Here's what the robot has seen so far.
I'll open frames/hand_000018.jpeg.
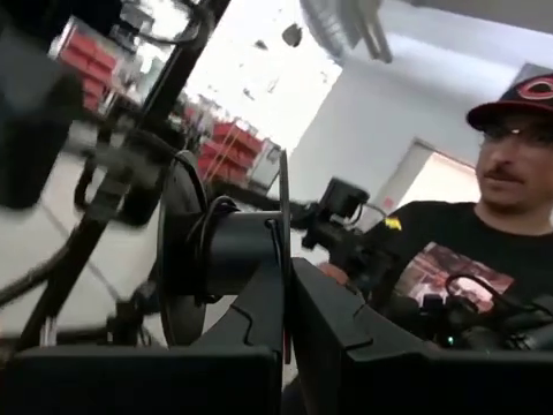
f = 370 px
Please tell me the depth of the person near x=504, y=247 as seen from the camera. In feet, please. Approx. 2.2 ft
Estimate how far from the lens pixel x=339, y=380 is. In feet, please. Approx. 0.2 ft
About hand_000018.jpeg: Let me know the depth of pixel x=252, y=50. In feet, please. Approx. 15.4 ft
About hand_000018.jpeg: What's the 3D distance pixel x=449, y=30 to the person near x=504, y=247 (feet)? Approx. 11.2 ft
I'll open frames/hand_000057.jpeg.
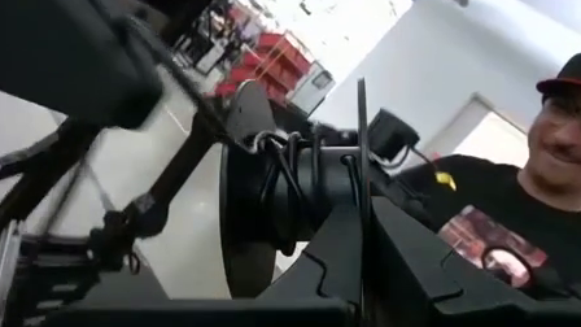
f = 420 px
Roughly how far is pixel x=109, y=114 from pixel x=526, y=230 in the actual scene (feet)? Approx. 2.3 ft
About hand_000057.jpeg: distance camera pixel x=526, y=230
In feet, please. Approx. 2.1 ft
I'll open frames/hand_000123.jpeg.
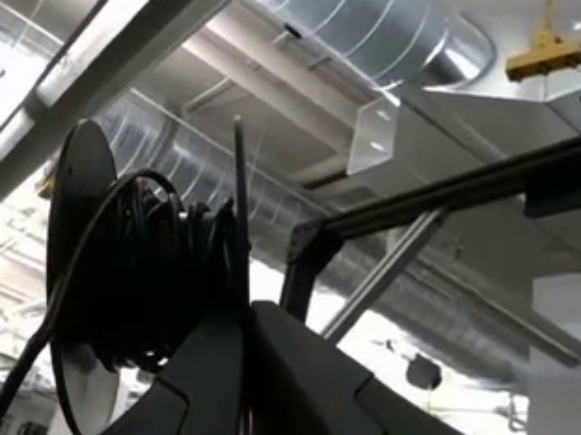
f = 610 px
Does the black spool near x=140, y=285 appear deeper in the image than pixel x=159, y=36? No
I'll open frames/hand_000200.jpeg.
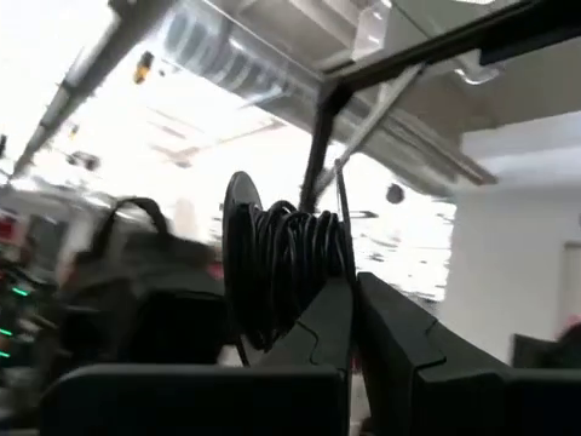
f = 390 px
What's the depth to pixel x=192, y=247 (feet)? Approx. 0.9 ft
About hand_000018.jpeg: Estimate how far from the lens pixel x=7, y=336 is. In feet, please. Approx. 2.2 ft
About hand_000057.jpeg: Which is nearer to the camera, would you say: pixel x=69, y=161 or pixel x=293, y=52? Pixel x=69, y=161
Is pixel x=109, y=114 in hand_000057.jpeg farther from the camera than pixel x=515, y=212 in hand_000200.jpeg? No
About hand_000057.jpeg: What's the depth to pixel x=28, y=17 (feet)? Approx. 0.3 ft
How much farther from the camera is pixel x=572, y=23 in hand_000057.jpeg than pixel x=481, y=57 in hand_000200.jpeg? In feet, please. 8.1 ft
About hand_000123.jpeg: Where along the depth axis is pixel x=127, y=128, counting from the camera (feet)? Approx. 8.4 ft
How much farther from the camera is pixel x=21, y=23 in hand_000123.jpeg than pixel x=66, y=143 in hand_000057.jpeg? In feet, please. 5.6 ft
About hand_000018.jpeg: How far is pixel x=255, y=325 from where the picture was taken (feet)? Approx. 0.2 ft
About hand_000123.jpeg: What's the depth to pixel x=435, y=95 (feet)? Approx. 6.1 ft
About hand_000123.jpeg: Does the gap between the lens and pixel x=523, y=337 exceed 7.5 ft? Yes
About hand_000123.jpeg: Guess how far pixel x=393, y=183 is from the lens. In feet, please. Approx. 7.4 ft
